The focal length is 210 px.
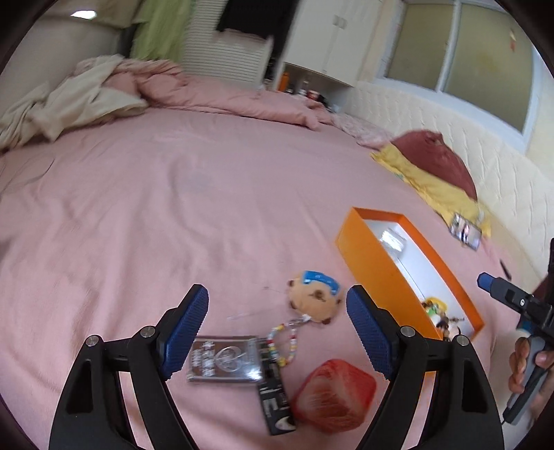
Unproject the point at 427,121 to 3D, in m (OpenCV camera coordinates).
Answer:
(0.886, -0.642, 0.879)

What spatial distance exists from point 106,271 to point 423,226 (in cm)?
64.0

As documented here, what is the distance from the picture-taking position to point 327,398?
0.349ft

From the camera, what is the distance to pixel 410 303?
0.175 metres

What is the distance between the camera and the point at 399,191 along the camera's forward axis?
61.8 cm

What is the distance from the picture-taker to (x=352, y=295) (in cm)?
9.8

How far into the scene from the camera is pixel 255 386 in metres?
0.139

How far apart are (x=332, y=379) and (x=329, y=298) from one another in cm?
8.7

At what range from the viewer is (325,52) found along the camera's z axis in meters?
1.194

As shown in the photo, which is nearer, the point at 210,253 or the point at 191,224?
the point at 210,253

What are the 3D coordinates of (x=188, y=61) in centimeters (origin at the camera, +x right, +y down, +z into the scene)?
(-60.4, -119.3, 104.5)

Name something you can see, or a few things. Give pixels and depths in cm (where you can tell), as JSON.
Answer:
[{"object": "dark red pillow", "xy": [436, 159], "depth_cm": 58.6}, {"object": "pink cotton sheet", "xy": [172, 207], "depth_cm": 27.6}, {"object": "yellow cloth", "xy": [426, 183], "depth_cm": 66.5}, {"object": "quilted cream wall panel", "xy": [467, 138]}]

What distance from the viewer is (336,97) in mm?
1662

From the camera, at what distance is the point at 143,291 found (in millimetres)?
170

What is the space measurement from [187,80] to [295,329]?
1.283m

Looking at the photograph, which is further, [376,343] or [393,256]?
[393,256]

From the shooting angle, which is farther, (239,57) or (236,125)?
(239,57)

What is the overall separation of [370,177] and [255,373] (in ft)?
2.158
